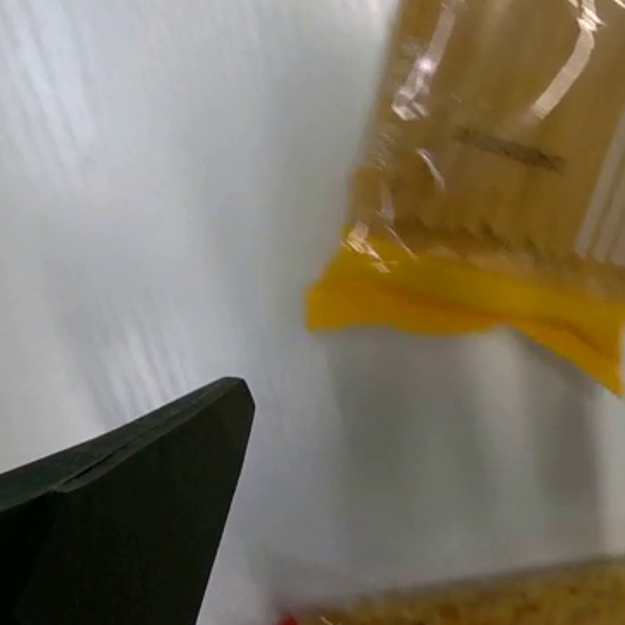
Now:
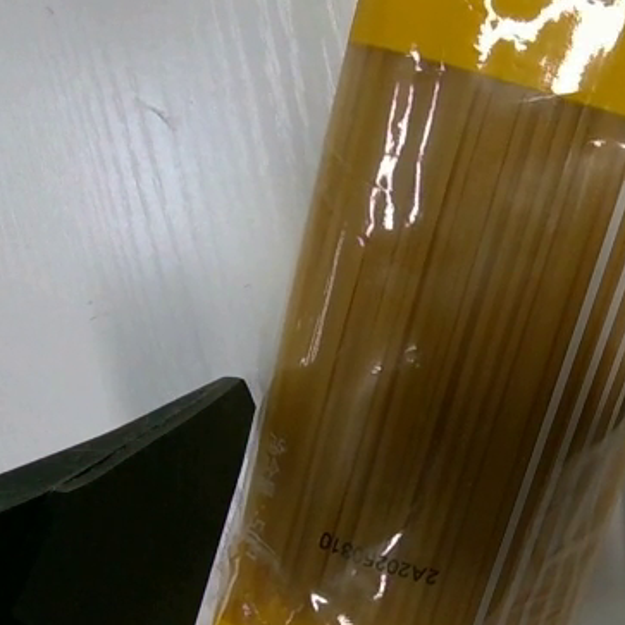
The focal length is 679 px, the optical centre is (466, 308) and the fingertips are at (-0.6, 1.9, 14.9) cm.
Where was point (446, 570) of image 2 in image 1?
[569, 158]
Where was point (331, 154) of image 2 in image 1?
out of view
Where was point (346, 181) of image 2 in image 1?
out of view
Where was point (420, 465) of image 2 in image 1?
[555, 50]
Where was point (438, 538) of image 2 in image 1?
[564, 124]
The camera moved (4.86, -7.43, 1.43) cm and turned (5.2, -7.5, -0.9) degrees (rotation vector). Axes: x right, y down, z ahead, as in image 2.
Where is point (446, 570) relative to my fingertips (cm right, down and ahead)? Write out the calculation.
In image 1: (569, 158)
Lens distortion: small
Without the rotation = (569, 158) rotated by (-5.2, 7.5, 0.9) degrees = (662, 221)
Parallax in y = 221 − 570 = -349 px
Pixels from centre = 221 − 308 = -87 px
Depth = (focal length × move down − pixels from centre × move ahead) ÷ parallax = (679 × (-7.43) − (-87) × 1.43) ÷ (-349) = (-5044.97 − (-124.41)) ÷ (-349) = -4920.56 ÷ (-349) = 14.1 cm
Right of the camera = (x − centre x) × depth ÷ focal length = (446 − 466) × 14.1 ÷ 679 = -0.4 cm
Down from the camera = (y − centre y) × depth ÷ focal length = (570 − 308) × 14.1 ÷ 679 = 5.4 cm
From the fingertips = (right, down, depth) − fingertips = (-0.4, 5.4, 14.1) − (-0.6, 1.9, 14.9) = (0.2, 3.5, -0.8) cm
If I closed now, would that point be between the fingertips? maybe
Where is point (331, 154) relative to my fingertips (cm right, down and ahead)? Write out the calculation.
In image 1: out of view, so can't triangulate
Depth ≈ 13.5 cm
Right of the camera = (x − centre x) × depth ÷ focal length = (331 − 466) × 13.5 ÷ 679 = -2.7 cm
Down from the camera = (y − centre y) × depth ÷ focal length = (154 − 308) × 13.5 ÷ 679 = -3.1 cm
From the fingertips = (right, down, depth) − fingertips = (-2.7, -3.1, 13.5) − (-0.6, 1.9, 14.9) = (-2.1, -5.0, -1.4) cm
If I closed now, would that point be between the fingertips? no
